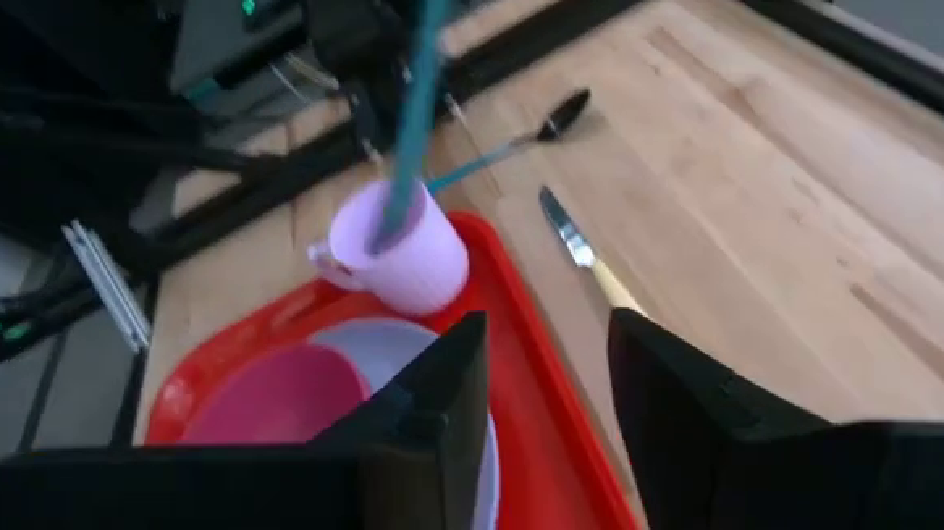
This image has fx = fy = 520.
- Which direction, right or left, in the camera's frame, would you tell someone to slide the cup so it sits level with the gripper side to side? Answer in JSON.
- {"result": "right"}
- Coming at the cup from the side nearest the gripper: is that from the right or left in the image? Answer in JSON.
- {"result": "right"}
